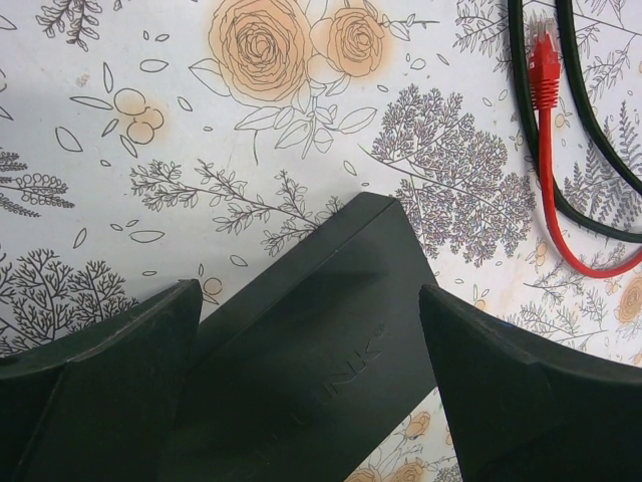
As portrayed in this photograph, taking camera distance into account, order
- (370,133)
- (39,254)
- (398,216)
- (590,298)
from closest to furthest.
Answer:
1. (39,254)
2. (398,216)
3. (370,133)
4. (590,298)

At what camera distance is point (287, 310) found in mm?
142

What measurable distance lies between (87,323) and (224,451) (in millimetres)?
69

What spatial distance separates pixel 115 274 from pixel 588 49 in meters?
0.277

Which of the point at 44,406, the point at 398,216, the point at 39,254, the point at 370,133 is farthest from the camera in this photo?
the point at 370,133

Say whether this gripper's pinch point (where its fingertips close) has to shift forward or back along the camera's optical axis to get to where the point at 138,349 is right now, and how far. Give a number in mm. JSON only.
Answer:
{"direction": "back", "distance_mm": 52}

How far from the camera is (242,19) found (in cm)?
13.8

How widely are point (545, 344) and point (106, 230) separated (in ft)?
0.441

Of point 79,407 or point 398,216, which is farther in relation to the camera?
point 398,216

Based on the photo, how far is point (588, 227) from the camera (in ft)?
0.859

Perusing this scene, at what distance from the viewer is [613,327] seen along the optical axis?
32.7 cm

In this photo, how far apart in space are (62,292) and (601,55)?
30.7 centimetres

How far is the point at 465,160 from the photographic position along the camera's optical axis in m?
0.203

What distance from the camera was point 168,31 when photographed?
0.128 metres

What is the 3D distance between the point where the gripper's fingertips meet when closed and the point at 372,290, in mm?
26

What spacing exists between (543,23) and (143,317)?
230mm

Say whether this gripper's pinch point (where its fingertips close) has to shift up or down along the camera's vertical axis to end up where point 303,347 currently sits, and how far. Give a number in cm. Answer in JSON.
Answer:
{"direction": "down", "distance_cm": 2.1}

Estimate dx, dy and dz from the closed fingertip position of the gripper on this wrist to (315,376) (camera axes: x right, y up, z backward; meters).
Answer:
(0.002, -0.034, -0.005)

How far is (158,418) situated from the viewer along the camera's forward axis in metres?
0.111

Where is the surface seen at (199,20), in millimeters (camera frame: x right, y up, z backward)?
(-39, 76, -132)

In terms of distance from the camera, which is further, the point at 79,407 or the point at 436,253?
the point at 436,253

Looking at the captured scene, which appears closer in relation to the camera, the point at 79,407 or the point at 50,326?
the point at 79,407

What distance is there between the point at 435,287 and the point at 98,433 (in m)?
0.107

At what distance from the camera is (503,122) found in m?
0.209

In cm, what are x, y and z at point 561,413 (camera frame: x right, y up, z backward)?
(4.1, -2.8, -6.5)

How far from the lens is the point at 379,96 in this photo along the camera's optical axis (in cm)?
17.1

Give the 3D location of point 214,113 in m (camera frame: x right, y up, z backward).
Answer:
(-0.036, 0.047, -0.141)
